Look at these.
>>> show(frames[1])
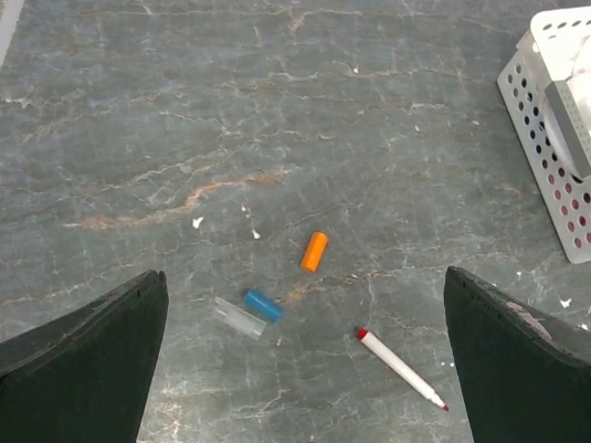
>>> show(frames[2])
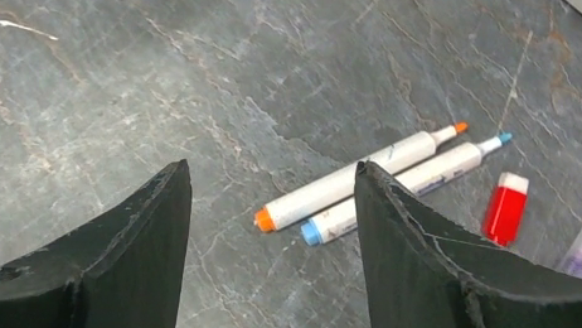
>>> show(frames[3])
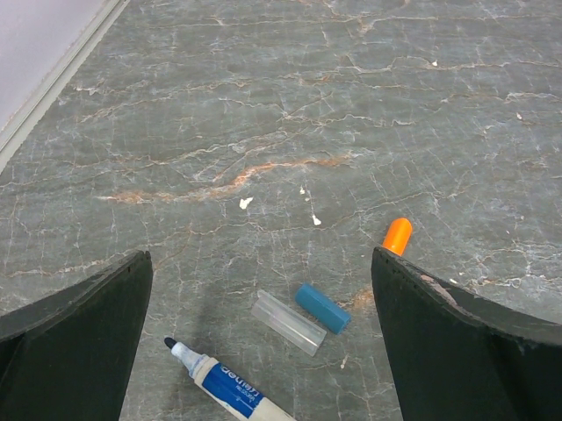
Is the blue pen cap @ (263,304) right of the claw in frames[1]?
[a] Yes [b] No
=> [b]
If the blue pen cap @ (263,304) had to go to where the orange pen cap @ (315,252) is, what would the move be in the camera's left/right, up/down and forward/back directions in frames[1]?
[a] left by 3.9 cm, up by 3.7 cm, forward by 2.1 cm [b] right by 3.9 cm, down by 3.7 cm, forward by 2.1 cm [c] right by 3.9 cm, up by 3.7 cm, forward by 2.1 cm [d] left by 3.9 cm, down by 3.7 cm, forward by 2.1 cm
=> [c]
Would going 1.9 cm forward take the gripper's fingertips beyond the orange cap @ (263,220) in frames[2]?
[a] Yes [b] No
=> [b]
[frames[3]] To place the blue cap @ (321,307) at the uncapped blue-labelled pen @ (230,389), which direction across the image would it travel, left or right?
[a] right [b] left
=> [b]
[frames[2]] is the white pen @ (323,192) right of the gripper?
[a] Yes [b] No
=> [a]
